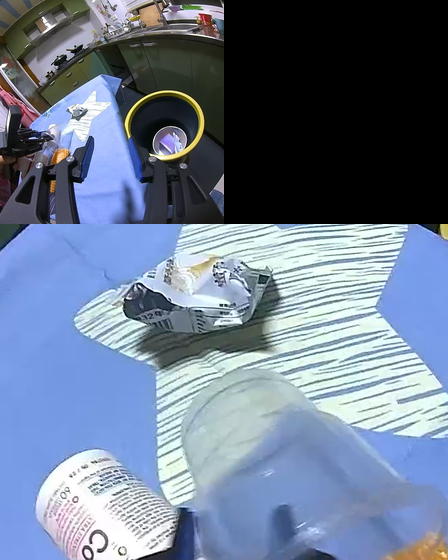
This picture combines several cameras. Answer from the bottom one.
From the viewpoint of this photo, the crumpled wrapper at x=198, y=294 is 19.5 centimeters away.
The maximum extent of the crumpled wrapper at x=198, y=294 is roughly 7.0 centimeters.
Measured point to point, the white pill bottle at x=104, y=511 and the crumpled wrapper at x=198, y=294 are 11.2 centimeters apart.
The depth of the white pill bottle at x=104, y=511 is 14.6 centimeters.
